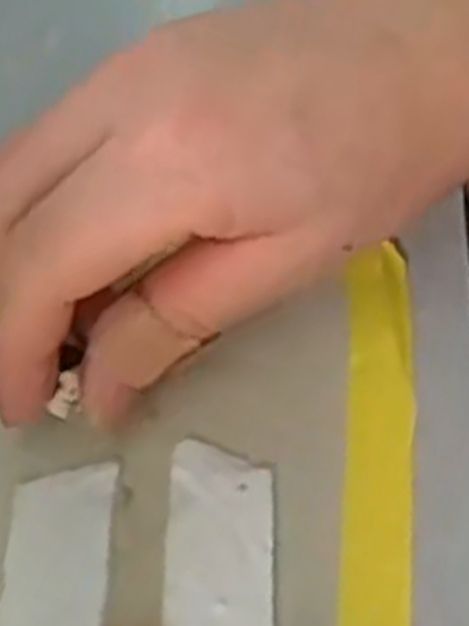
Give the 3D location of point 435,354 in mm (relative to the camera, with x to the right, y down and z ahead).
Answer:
(48, 9, 270)

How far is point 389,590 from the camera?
9.77 inches

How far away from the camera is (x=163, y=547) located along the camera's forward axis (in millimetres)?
252

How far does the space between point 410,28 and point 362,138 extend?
0.025 m

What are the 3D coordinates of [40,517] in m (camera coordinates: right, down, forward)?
(-0.044, 0.046, 0.257)

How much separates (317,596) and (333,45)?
0.116 metres

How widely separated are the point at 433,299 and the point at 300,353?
0.035m

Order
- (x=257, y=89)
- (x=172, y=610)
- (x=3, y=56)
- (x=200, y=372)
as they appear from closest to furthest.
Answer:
(x=257, y=89), (x=172, y=610), (x=200, y=372), (x=3, y=56)

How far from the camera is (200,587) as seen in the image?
24.6 centimetres

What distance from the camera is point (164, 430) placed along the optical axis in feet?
0.871

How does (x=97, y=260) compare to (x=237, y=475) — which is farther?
(x=237, y=475)

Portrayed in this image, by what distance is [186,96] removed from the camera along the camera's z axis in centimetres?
21.5

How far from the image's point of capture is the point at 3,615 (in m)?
0.248

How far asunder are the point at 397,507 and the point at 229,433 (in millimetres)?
41

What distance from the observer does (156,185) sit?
0.703ft

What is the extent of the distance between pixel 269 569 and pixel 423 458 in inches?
1.73

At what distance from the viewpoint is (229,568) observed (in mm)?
247

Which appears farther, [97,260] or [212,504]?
[212,504]

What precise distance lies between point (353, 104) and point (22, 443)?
113 mm

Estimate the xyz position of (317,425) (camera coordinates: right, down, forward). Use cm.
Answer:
(1.9, 2.5, 26.2)

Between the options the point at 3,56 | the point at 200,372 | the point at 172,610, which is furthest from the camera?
the point at 3,56

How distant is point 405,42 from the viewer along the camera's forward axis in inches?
8.71
